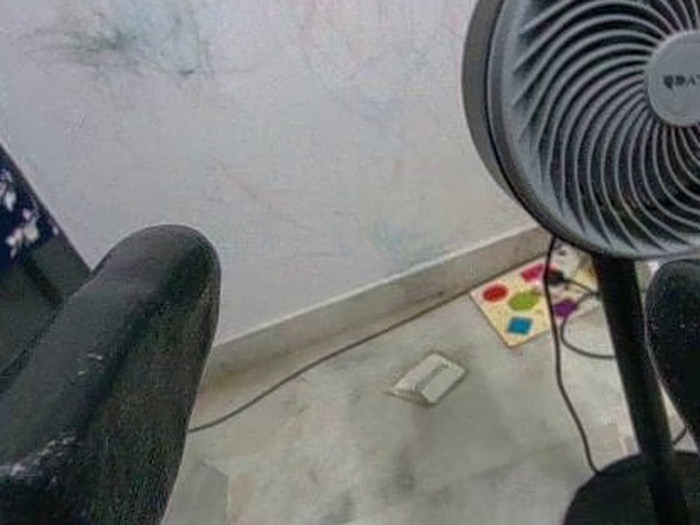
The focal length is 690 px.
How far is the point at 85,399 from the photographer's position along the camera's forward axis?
0.205ft

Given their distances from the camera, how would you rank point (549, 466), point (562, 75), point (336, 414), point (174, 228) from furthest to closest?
1. point (336, 414)
2. point (549, 466)
3. point (562, 75)
4. point (174, 228)

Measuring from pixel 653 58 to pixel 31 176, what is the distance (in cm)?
108.5

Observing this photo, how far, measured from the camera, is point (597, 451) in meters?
0.998

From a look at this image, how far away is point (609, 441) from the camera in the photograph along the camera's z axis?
100.3cm

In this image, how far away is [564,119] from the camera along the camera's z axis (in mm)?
441

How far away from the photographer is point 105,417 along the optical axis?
64mm

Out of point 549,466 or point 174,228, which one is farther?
point 549,466

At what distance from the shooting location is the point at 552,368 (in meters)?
1.148

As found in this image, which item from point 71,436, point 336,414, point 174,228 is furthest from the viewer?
point 336,414

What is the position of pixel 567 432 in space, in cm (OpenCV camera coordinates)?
(33.4, 26.2, 103.9)

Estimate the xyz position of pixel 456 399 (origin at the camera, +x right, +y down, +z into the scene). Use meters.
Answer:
(0.183, 0.235, 1.176)

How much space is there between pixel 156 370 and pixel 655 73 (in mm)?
437

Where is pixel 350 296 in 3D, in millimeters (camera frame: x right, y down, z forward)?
(1, 67, 1381)

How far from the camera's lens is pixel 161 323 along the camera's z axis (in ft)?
0.254

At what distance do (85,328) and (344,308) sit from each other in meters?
1.318

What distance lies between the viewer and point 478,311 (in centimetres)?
132.9

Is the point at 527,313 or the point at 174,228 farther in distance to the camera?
the point at 527,313

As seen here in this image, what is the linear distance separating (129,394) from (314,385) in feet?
4.204

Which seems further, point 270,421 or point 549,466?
point 270,421

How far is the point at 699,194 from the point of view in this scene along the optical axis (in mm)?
478

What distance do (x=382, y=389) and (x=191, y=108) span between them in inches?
23.63

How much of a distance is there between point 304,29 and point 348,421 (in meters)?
0.682
